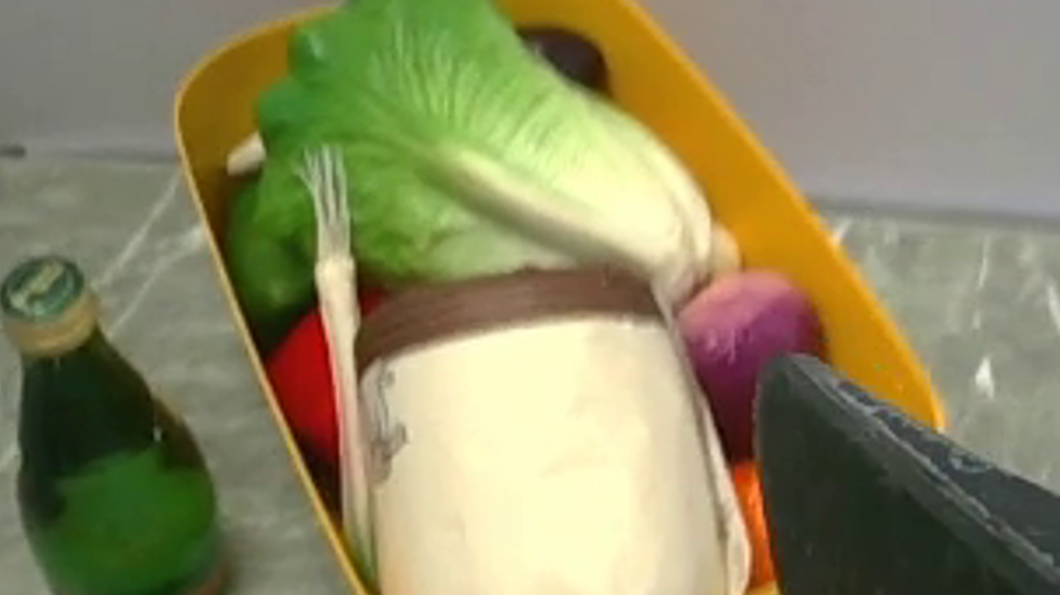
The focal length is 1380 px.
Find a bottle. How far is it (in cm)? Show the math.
Pixel: (113, 481)
Endpoints: (18, 485), (180, 420)
Size in the image = √((180 - 18)² + (485 - 420)²) = 175 px
Physical size ≈ 5.8 cm
Depth = focal length × physical size / size in the image = 1380 × 5.8 / 175 = 45.7 cm
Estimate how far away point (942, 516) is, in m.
0.10
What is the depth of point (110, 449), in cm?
44.4
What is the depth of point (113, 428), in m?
0.44
